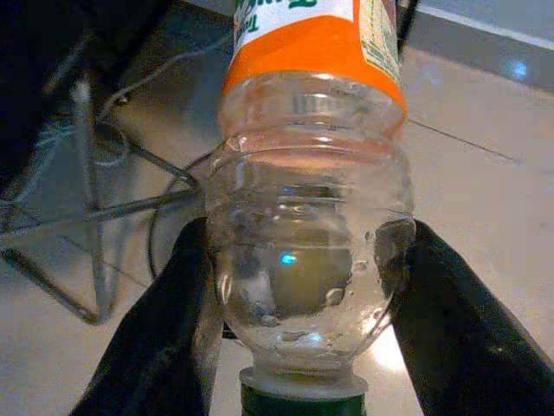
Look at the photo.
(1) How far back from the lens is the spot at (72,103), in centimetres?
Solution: It's 37.3 centimetres away.
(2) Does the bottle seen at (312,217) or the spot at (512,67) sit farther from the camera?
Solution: Probably the spot at (512,67).
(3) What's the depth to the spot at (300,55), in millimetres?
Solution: I'd say 76 millimetres.
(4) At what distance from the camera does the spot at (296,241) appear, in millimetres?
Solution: Somewhere near 71 millimetres.
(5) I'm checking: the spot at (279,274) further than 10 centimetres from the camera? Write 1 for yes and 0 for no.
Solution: 0
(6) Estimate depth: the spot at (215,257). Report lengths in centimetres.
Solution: It's roughly 7.9 centimetres from the lens.
